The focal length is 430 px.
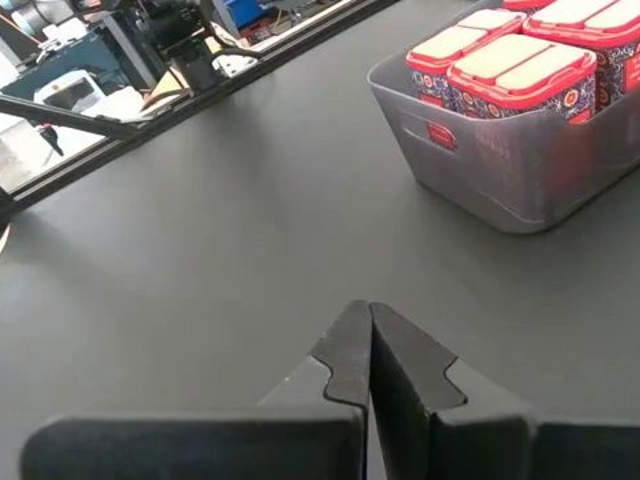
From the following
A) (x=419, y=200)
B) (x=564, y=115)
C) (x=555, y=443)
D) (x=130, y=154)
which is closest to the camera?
(x=555, y=443)

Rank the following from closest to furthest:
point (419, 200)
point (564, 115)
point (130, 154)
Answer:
point (564, 115) → point (419, 200) → point (130, 154)

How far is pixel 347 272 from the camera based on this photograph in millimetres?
282

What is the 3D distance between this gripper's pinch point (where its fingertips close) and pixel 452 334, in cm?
12.7

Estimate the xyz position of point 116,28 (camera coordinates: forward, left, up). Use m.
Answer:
(2.313, 1.081, 1.124)

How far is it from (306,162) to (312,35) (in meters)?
0.340

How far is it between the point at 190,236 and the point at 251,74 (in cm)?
35.2

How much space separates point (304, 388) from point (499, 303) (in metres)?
0.186

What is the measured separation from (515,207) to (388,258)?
0.271 feet

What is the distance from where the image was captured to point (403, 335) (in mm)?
84

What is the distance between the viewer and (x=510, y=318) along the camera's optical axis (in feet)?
0.699

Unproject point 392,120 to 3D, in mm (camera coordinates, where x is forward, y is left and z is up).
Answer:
(274, -46, 76)

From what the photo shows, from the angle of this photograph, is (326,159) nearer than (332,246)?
No

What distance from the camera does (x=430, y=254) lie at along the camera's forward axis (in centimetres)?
26.5

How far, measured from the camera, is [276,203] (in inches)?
14.92

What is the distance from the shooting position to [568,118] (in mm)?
202

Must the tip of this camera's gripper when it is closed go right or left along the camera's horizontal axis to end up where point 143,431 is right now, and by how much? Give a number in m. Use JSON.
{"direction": "left", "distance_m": 0.027}

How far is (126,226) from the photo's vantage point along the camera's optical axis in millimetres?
466

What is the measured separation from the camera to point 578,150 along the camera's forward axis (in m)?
0.209

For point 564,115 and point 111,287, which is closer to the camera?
point 564,115

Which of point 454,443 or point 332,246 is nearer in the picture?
point 454,443

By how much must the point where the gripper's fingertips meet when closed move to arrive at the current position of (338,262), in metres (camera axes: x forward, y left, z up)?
(0.185, 0.001, 0.004)

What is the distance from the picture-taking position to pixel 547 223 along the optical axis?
235mm

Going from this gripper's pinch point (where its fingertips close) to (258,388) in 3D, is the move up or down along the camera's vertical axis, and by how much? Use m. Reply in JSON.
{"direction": "down", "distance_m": 0.065}

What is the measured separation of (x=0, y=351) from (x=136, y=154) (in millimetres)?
327

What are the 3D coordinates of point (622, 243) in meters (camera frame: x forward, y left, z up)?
(0.218, -0.156, -0.002)
